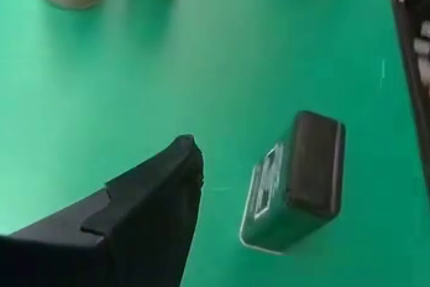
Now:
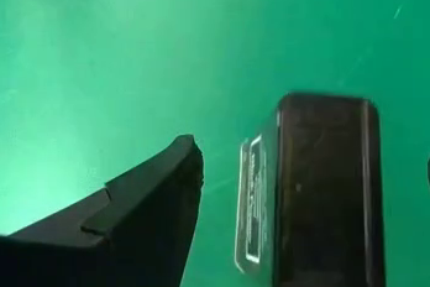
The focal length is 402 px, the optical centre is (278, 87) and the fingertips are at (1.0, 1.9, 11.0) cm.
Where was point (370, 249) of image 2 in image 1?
[333, 191]
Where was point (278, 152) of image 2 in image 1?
[292, 142]
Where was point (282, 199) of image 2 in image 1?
[291, 161]
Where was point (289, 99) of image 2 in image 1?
[301, 115]
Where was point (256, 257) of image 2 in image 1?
[266, 208]
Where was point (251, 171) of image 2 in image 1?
[265, 171]
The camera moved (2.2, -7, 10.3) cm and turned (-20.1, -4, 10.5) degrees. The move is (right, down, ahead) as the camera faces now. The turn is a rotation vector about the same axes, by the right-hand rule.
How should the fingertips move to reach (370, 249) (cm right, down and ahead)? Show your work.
In image 1: (333, 191)
Lens distortion: small
Without the rotation = (333, 191) rotated by (20.1, 4, -10.5) degrees = (365, 35)
Disparity in y = 35 − 249 = -214 px
Pixels from centre = 35 − 87 = -52 px
Depth = (focal length × move down − pixels from centre × move ahead) / disparity = (402 × (-7) − (-52) × 10.3) / (-214) = (-2814 − (-535.6)) / (-214) = -2278.4 / (-214) = 10.6 cm
Right of the camera = (x − centre x) × depth / focal length = (370 − 278) × 10.6 / 402 = 2.4 cm
Down from the camera = (y − centre y) × depth / focal length = (249 − 87) × 10.6 / 402 = 4.3 cm
Offset = (right, down, depth) − fingertips = (2.4, 4.3, 10.6) − (1.0, 1.9, 11.0) = (1.4, 2.4, -0.4) cm
Between the fingers? no
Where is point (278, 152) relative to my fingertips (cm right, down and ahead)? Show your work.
In image 1: (292, 142)
Lens distortion: small
Without the rotation = (292, 142) rotated by (20.1, 4, -10.5) degrees = (318, -6)
Disparity in y = -6 − 152 = -158 px
Pixels from centre = -6 − 87 = -93 px
Depth = (focal length × move down − pixels from centre × move ahead) / disparity = (402 × (-7) − (-93) × 10.3) / (-158) = (-2814 − (-957.9)) / (-158) = -1856.1 / (-158) = 11.7 cm
Right of the camera = (x − centre x) × depth / focal length = (278 − 278) × 11.7 / 402 = 0.0 cm
Down from the camera = (y − centre y) × depth / focal length = (152 − 87) × 11.7 / 402 = 1.9 cm
Offset = (right, down, depth) − fingertips = (0.0, 1.9, 11.7) − (1.0, 1.9, 11.0) = (-1.0, 0.0, 0.7) cm
Between the fingers? maybe
